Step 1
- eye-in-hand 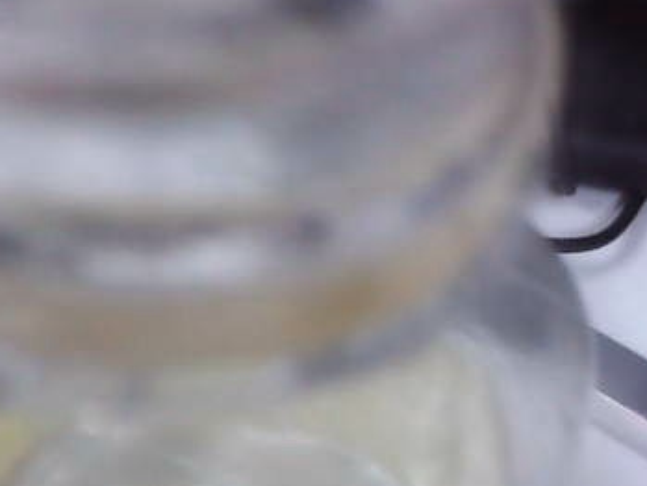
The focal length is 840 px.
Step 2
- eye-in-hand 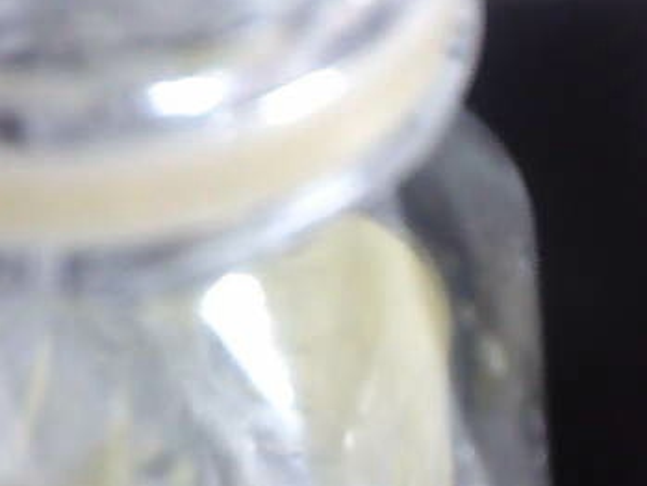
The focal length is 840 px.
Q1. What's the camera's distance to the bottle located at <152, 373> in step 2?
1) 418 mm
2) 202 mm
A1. 2) 202 mm

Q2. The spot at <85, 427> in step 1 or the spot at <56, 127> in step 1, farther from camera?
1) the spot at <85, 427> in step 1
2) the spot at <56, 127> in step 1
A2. 2) the spot at <56, 127> in step 1

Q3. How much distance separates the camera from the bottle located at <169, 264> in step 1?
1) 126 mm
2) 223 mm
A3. 2) 223 mm

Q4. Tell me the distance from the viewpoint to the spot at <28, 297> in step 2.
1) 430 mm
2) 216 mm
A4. 2) 216 mm

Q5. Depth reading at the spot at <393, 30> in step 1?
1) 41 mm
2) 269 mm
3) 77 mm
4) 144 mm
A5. 2) 269 mm

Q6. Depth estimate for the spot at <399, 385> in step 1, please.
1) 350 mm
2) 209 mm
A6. 2) 209 mm

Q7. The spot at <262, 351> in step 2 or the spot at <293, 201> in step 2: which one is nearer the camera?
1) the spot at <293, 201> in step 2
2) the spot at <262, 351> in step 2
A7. 2) the spot at <262, 351> in step 2

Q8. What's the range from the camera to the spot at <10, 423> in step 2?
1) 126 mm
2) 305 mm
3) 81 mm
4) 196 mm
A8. 4) 196 mm

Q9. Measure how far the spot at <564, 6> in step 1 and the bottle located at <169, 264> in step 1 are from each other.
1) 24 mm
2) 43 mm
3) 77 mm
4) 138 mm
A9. 4) 138 mm

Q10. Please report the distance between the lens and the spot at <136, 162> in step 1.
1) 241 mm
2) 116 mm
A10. 1) 241 mm

